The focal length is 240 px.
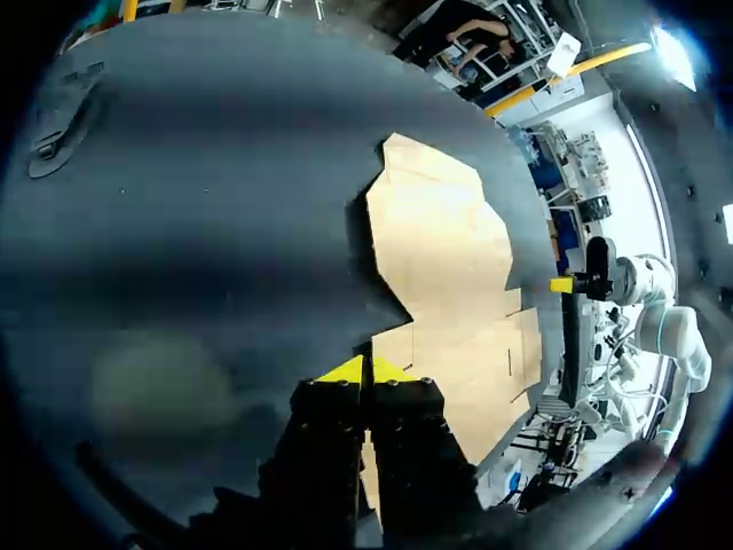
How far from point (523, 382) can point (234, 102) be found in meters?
0.507

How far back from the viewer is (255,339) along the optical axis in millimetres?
123

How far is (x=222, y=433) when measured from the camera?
0.316 feet

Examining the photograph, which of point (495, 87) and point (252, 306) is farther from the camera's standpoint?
point (495, 87)

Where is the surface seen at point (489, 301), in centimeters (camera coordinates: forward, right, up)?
(26.7, 14.7, -4.0)

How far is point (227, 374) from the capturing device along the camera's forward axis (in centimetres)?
10.9

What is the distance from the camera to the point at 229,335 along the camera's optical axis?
0.376 ft

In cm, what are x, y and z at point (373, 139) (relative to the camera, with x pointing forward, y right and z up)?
(20.7, 0.5, 12.4)

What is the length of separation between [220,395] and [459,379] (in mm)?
211

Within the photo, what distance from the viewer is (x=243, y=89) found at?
138 mm

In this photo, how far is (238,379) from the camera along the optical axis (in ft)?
0.366

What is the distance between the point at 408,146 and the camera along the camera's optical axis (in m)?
0.228

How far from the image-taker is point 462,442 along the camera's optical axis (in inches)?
7.99

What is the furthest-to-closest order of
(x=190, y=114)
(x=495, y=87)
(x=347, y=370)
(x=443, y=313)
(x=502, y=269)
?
1. (x=495, y=87)
2. (x=502, y=269)
3. (x=443, y=313)
4. (x=190, y=114)
5. (x=347, y=370)

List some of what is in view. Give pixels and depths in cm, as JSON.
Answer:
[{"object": "blank", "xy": [449, 276], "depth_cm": 22.6}]

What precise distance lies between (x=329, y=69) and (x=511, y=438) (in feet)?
1.930

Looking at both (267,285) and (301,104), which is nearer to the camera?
(267,285)

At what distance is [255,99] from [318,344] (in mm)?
194
